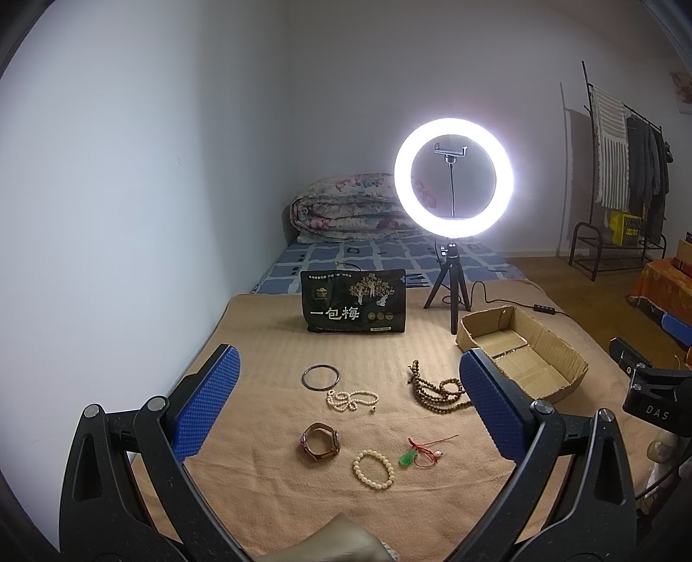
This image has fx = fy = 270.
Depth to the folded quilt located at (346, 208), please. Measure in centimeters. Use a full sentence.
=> In camera coordinates, the folded quilt located at (346, 208) has a depth of 130.2 cm.
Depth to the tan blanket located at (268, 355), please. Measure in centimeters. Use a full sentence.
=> In camera coordinates, the tan blanket located at (268, 355) has a depth of 54.1 cm.
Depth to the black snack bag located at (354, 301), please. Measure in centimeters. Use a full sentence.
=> In camera coordinates, the black snack bag located at (354, 301) has a depth of 59.6 cm.
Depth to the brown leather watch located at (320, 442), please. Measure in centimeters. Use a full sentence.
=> In camera coordinates, the brown leather watch located at (320, 442) has a depth of 34.2 cm.
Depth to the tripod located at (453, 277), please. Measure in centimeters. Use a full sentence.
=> In camera coordinates, the tripod located at (453, 277) has a depth of 58.5 cm.
